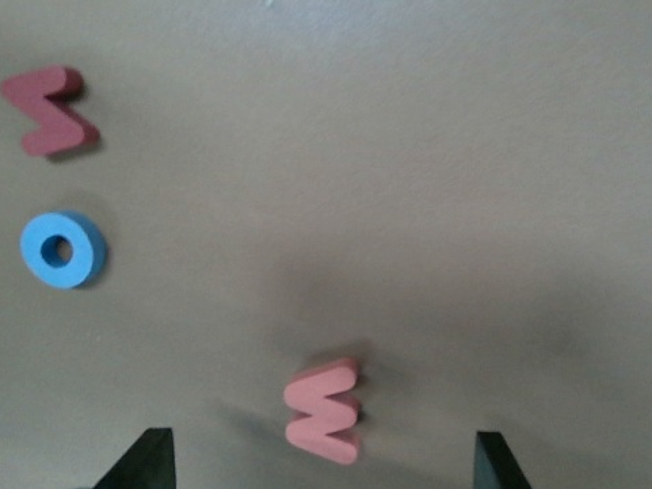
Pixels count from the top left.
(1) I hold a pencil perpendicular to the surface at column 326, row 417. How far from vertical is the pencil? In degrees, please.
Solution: around 2°
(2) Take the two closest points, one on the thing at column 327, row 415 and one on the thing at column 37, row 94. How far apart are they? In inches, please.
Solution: around 3.8 inches
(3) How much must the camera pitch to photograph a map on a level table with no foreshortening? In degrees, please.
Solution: around 15°
